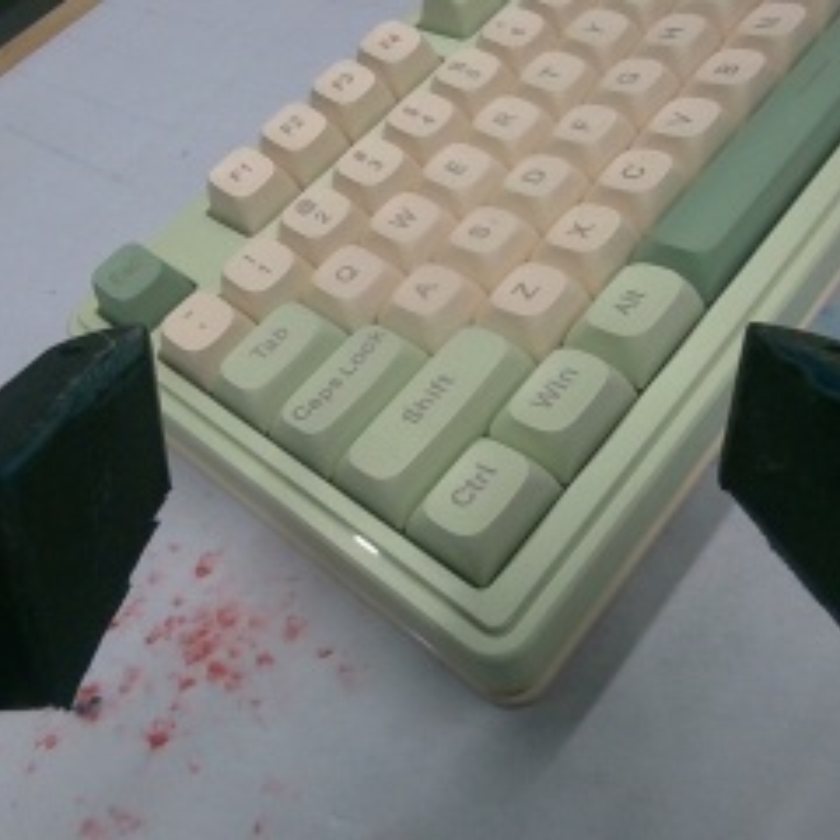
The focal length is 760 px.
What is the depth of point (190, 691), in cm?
15.3
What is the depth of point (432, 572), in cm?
12.8
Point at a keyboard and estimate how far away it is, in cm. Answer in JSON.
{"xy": [453, 285], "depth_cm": 15.5}
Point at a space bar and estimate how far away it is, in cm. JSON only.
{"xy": [701, 239], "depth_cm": 14.5}
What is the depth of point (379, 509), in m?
0.136
